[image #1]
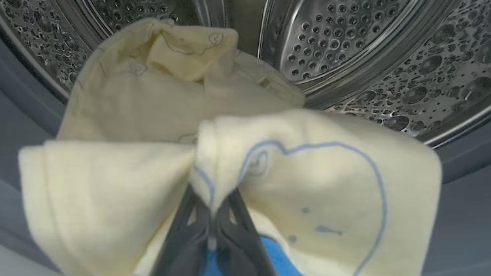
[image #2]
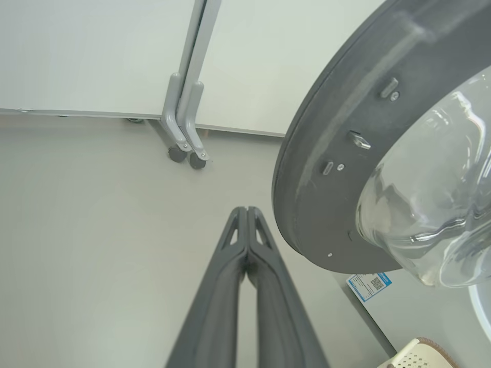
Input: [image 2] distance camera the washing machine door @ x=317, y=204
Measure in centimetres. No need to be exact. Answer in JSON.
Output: {"value_cm": 26}
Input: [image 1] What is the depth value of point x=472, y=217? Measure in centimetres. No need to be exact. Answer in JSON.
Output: {"value_cm": 13}
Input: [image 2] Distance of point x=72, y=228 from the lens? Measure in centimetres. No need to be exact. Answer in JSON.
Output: {"value_cm": 56}
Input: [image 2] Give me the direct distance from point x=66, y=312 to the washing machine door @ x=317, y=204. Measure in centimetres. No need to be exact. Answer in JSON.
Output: {"value_cm": 48}
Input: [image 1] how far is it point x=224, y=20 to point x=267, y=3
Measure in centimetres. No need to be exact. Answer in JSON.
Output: {"value_cm": 6}
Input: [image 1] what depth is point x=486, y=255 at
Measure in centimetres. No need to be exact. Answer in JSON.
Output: {"value_cm": 12}
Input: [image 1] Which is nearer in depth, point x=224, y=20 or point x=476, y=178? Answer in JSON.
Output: {"value": "point x=476, y=178"}
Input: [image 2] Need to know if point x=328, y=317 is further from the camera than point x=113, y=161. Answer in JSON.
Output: {"value": false}
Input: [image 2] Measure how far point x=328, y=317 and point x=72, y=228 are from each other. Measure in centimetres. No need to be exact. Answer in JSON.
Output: {"value_cm": 65}
